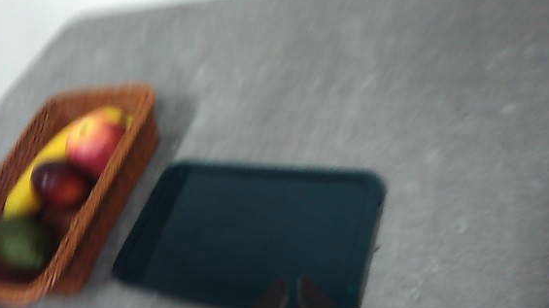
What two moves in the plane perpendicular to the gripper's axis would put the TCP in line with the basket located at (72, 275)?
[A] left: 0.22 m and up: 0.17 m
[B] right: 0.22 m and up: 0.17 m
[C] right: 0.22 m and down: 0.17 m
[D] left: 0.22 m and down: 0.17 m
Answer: D
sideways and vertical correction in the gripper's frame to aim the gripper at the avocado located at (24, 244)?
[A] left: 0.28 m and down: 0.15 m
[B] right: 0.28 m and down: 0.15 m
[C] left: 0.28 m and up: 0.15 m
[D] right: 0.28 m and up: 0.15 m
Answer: A
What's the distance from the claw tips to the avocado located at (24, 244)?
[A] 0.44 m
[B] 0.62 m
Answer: A
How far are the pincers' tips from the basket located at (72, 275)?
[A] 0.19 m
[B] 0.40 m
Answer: B
